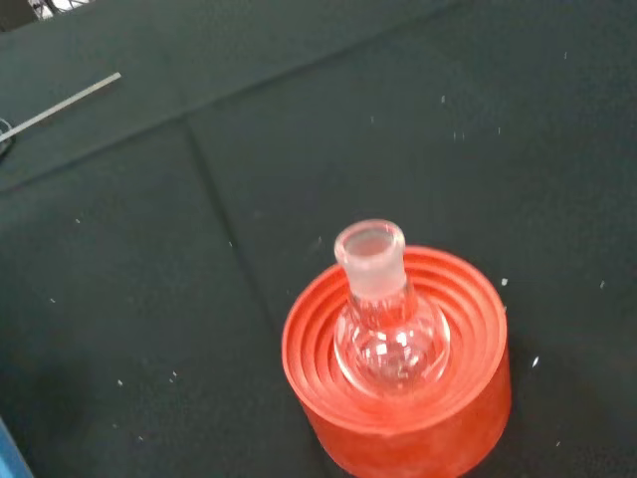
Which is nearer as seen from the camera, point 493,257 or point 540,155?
point 493,257

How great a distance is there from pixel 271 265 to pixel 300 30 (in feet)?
0.941

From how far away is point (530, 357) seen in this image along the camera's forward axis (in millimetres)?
287

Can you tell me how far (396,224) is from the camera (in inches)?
14.44

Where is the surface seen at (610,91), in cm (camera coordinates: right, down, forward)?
(19.1, -9.9, 40.6)

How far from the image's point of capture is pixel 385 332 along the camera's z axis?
245 millimetres

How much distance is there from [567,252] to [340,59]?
0.890 feet

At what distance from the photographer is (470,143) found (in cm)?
40.3

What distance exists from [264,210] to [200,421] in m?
0.150

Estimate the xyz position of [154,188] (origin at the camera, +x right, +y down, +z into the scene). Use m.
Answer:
(-0.122, -0.038, 0.447)

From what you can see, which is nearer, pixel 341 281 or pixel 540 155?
pixel 341 281

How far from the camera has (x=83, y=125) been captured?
1.746ft

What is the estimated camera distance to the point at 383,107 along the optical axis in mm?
453

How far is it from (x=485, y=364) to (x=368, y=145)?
0.730ft

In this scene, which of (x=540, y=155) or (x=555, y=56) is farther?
(x=555, y=56)

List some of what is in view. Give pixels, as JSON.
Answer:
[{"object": "red ribbed ring stand", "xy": [398, 398]}]

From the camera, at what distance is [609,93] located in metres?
0.405

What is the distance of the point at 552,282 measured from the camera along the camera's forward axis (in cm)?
31.3
